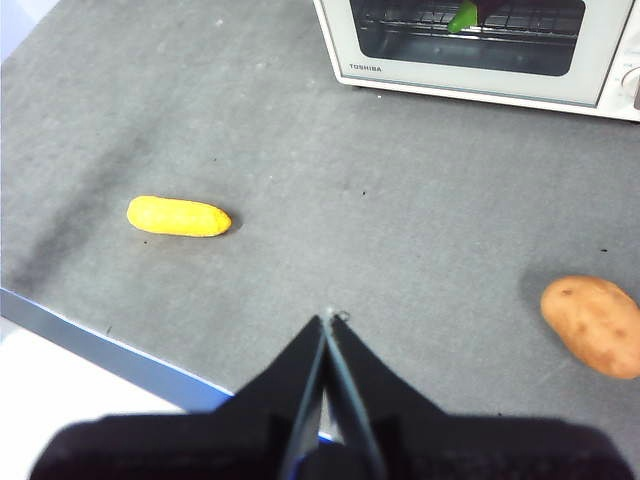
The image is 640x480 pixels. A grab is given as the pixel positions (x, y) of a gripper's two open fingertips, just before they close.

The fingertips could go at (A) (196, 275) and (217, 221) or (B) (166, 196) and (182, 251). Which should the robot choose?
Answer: B

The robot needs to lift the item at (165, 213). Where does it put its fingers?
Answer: [[160, 249], [199, 198]]

